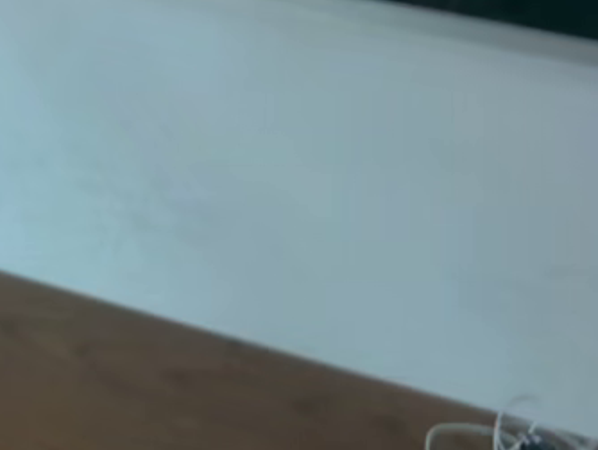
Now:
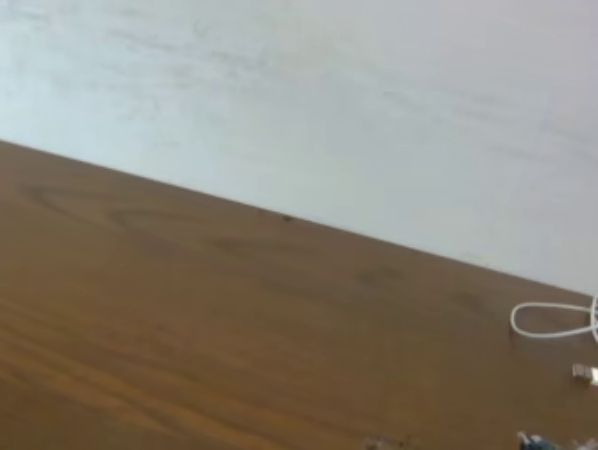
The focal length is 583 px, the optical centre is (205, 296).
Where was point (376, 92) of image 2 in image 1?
[310, 240]
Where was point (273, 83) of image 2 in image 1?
[221, 228]
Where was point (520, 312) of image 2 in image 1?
[434, 437]
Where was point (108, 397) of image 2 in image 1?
out of view
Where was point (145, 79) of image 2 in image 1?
[109, 219]
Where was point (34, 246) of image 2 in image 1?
[5, 385]
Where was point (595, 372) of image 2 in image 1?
out of view
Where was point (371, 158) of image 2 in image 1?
[308, 294]
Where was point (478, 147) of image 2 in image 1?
[399, 289]
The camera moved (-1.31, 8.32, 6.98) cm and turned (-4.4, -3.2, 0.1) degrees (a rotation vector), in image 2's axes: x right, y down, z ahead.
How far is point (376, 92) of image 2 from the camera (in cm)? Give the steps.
Same point in image 1: (310, 240)
Lens distortion: small
Without the rotation = (310, 240) rotated by (4.4, 3.2, -0.1) degrees = (345, 193)
Disparity in y = 193 - 92 = 101 px
Pixels from centre = 193 - 296 = -103 px
Depth = (focal length * move down - pixels from centre * move ahead) / disparity = (583 * 8.32 - (-103) * 6.98) / 101 = (4850.56 - (-718.94)) / 101 = 5569.5 / 101 = 55.1 cm
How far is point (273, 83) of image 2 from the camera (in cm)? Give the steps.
Same point in image 1: (221, 228)
Lens distortion: small
Without the rotation = (221, 228) rotated by (4.4, 3.2, -0.1) degrees = (254, 182)
Disparity in y = 182 - 83 = 99 px
Pixels from centre = 182 - 296 = -114 px
Depth = (focal length * move down - pixels from centre * move ahead) / disparity = (583 * 8.32 - (-114) * 6.98) / 99 = (4850.56 - (-795.72)) / 99 = 5646.28 / 99 = 57.0 cm
